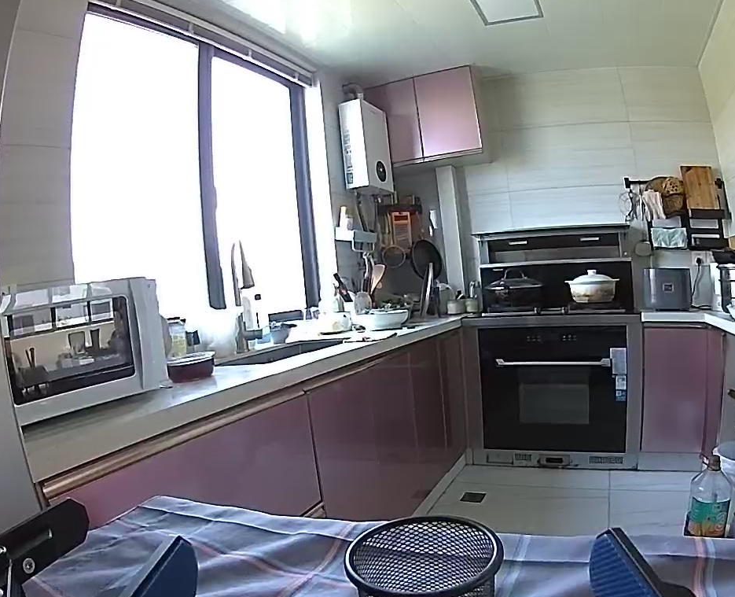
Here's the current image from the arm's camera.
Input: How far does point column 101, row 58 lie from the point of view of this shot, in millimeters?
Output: 1405 mm.
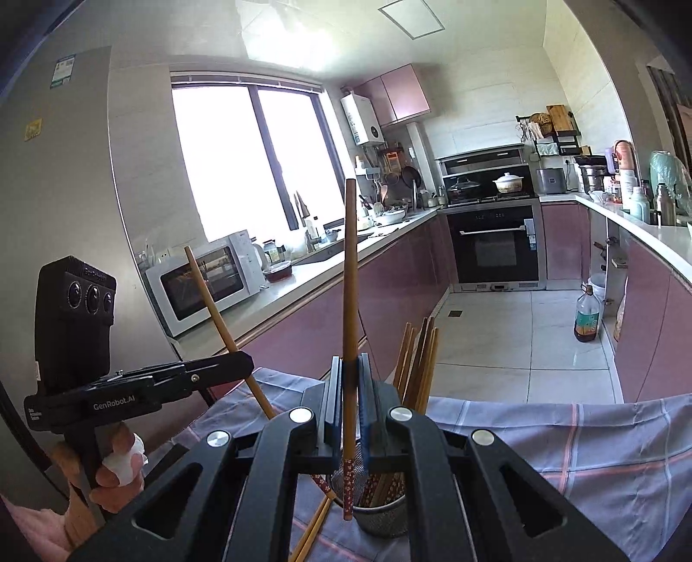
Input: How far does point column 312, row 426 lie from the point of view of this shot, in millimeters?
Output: 76 mm.
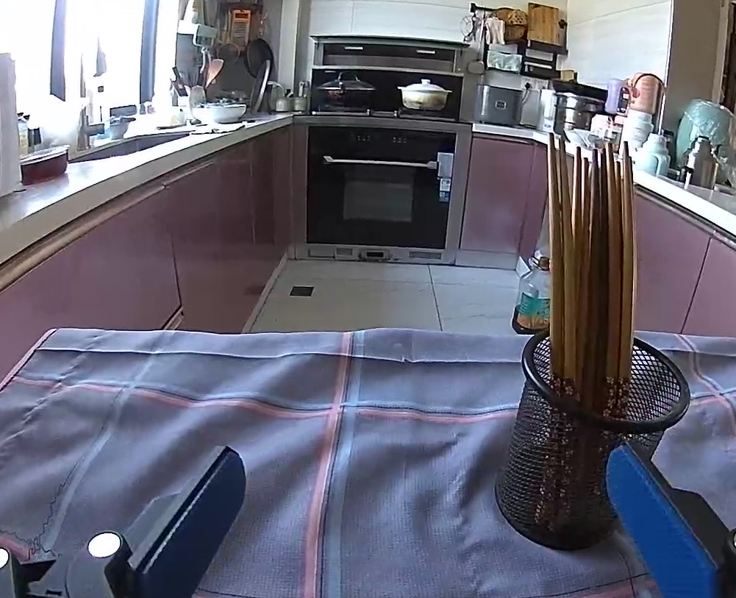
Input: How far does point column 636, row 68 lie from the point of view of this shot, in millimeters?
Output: 1573 mm.
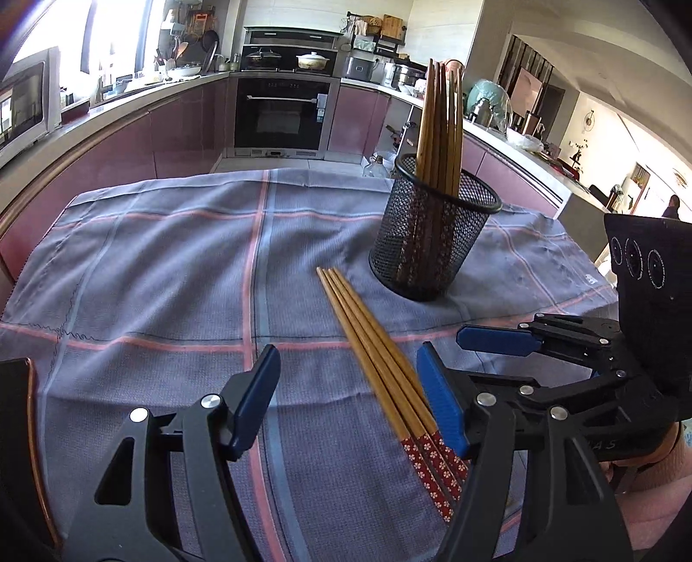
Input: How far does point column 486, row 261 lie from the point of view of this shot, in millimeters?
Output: 286 mm.
